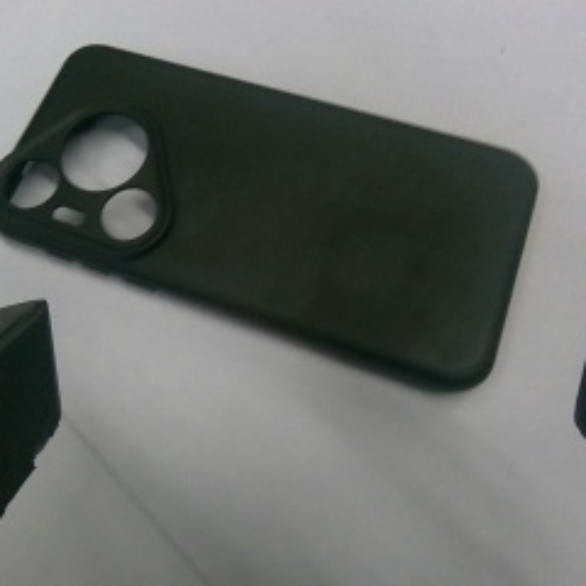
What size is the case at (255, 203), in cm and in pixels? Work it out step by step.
Actual size: about 16.6 cm
Edges: (22, 134), (513, 281)
Apparent size = sqrt((513 - 22)^2 + (281 - 134)^2) = 513 px
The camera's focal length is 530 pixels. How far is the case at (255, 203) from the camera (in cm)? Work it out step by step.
Distance from the camera = focal length * actual size / apparent size = 530 * 16.6 / 513 = 17.2 cm
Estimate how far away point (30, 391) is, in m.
0.083
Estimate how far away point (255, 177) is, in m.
0.168
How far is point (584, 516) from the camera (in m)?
0.138
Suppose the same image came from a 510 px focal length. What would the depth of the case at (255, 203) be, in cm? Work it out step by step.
Distance from the camera = focal length * actual size / apparent size = 510 * 16.6 / 513 = 16.5 cm
